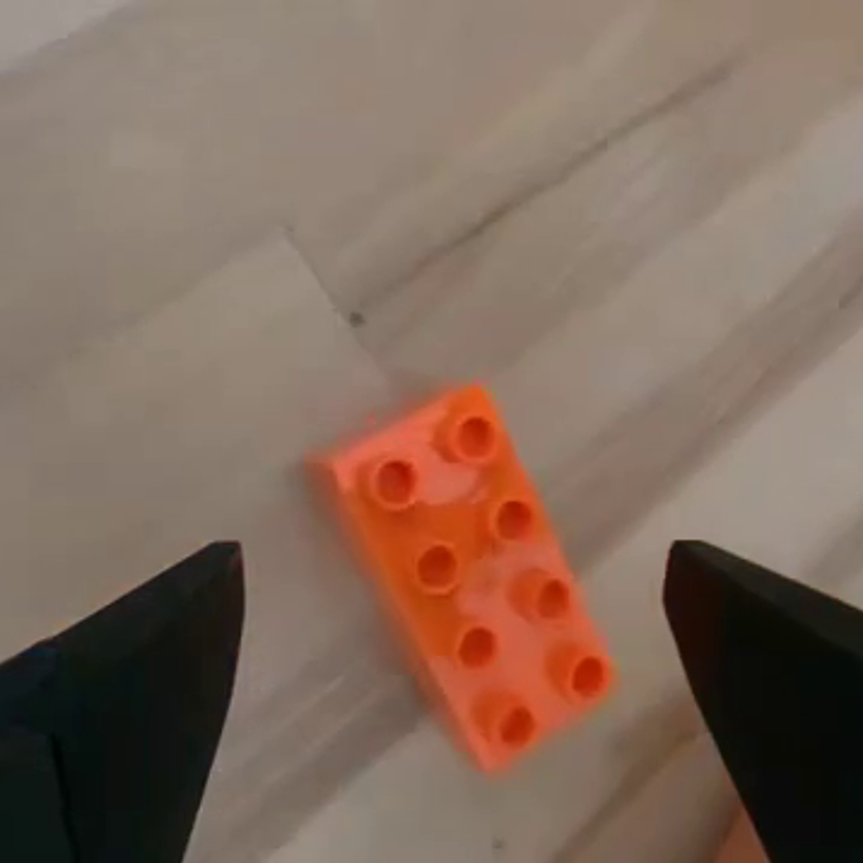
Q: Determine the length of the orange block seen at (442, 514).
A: Best guess, 64 mm.
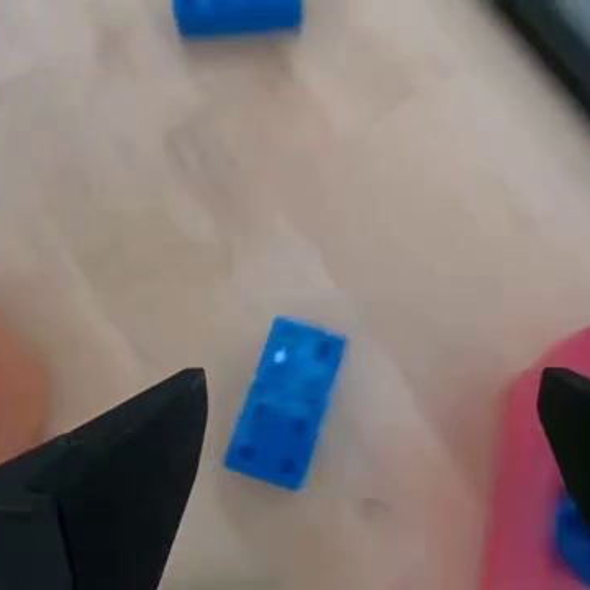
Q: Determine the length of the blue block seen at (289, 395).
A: Best guess, 63 mm.
